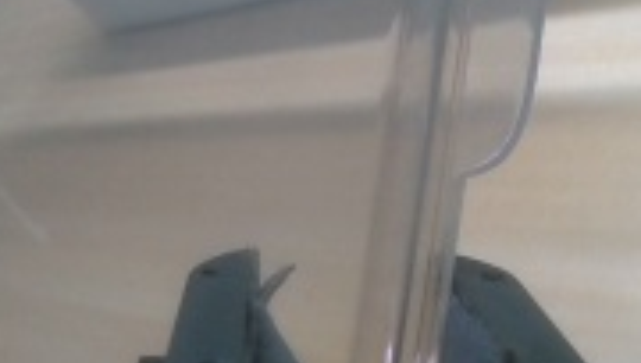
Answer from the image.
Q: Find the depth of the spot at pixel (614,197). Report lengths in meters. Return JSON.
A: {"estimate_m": 0.176}
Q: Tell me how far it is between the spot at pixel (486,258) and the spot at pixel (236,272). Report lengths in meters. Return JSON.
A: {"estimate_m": 0.090}
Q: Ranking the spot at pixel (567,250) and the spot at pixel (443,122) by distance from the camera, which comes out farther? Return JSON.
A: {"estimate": "spot at pixel (567,250)"}
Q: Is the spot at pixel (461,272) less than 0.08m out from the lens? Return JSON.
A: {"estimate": false}
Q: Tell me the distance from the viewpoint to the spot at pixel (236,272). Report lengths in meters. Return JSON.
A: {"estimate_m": 0.109}
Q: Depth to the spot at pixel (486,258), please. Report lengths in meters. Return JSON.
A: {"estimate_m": 0.183}
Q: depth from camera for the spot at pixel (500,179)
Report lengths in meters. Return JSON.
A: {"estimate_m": 0.198}
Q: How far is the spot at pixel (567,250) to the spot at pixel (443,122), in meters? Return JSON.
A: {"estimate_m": 0.072}
